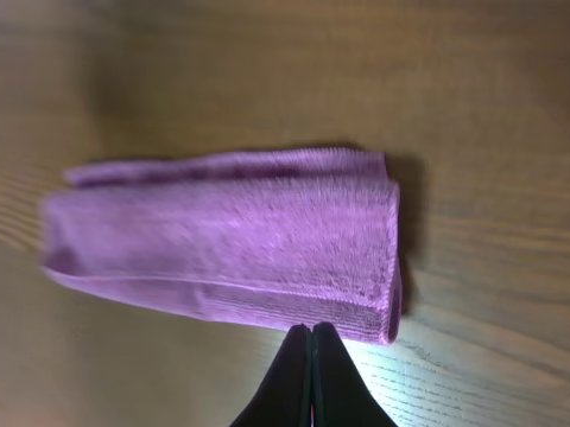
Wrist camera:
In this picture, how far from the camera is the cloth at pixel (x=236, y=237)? 26.1 centimeters.
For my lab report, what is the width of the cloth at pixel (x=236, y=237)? 12.0 centimeters.
